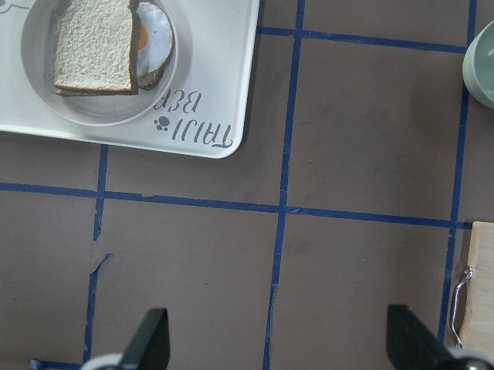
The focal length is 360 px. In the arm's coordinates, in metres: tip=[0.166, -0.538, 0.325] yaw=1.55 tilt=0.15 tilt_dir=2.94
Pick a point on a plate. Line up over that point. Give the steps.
Plate: pixel (89, 111)
Spot straight below the gripper: (252, 237)
Error right in the image ≈ -0.213 m
Error up in the image ≈ 0.176 m
Image right, in the arm's axes = (cos(yaw), sin(yaw)) = (cos(1.55), sin(1.55)) = (0.021, 1.000)
Image up, in the arm's axes = (-sin(yaw), cos(yaw)) = (-1.000, 0.021)
Move = error right × image right + error up × image up = -0.213 × (0.021, 1.000) + 0.176 × (-1.000, 0.021) = (-0.180, -0.209) m
Target = tip + move = (0.166, -0.538) + (-0.180, -0.209) = (-0.014, -0.747) m
Length of the move = √((-0.180)² + (-0.209)²) = 0.276 m
Lined up before moving (within 0.02 m)? 0.276 ≥ 0.02, so no
